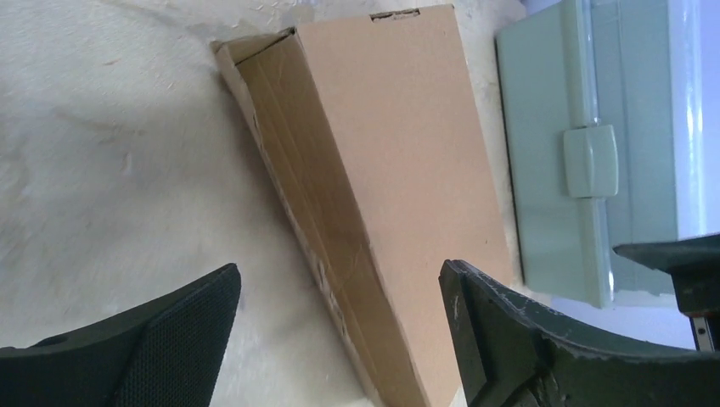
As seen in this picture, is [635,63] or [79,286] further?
[635,63]

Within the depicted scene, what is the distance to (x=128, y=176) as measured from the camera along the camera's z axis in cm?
16.5

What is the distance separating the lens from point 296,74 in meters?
0.174

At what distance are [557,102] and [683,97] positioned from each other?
128 mm

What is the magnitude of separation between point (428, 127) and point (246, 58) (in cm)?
12.5

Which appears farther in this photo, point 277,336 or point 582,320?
point 582,320

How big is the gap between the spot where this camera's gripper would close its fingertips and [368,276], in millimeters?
63

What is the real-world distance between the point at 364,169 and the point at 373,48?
70mm

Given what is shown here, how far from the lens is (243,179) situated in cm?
21.0

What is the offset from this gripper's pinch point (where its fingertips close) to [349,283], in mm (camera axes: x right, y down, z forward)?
(-2, 22, 71)

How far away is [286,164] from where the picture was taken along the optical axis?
0.203 metres

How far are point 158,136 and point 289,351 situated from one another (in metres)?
0.146

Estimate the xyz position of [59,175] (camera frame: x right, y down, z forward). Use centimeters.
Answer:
(-12.4, -1.3, 14.6)

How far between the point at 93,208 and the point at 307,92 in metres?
0.107

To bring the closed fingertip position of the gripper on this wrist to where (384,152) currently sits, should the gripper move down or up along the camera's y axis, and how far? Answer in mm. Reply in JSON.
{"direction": "up", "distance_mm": 56}

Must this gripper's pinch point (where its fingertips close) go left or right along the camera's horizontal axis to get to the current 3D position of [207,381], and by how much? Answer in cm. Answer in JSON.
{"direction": "left", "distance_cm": 4.3}

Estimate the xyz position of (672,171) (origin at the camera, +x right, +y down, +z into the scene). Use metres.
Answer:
(0.364, -0.042, 0.427)

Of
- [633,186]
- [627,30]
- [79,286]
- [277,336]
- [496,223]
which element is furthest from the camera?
[633,186]

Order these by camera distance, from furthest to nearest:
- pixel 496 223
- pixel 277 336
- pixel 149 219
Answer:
pixel 496 223, pixel 277 336, pixel 149 219

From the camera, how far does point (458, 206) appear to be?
10.99 inches

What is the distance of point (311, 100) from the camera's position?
177 millimetres

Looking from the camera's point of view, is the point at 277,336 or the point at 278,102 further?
the point at 277,336

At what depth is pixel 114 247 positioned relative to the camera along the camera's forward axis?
6.29 inches

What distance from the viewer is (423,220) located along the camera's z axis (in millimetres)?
239

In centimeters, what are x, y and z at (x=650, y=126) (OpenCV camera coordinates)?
(33.9, -9.5, 42.9)

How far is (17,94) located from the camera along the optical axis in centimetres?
13.8

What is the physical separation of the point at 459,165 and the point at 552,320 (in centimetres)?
20.6
